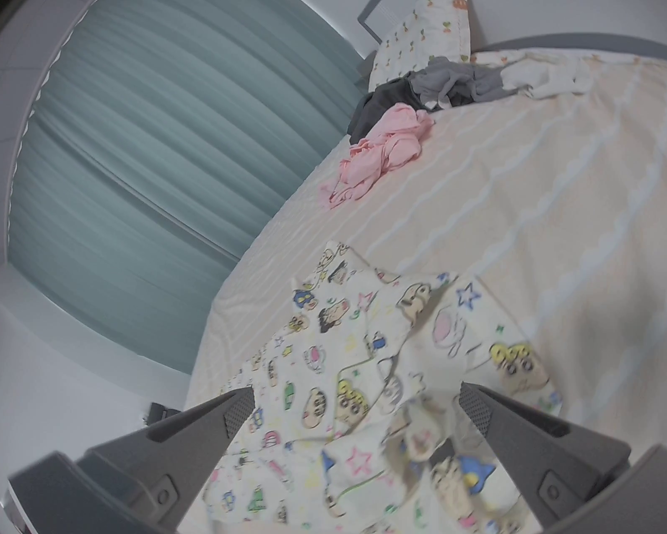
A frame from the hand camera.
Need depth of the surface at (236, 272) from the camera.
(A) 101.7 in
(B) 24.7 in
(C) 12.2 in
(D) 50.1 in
(D)
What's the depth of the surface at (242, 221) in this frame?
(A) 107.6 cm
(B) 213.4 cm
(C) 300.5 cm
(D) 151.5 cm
(D)
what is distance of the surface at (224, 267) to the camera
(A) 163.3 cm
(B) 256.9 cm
(A)
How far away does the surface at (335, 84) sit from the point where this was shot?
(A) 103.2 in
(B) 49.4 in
(B)
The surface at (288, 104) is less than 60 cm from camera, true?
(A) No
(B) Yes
(A)
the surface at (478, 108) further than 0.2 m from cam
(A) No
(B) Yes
(B)
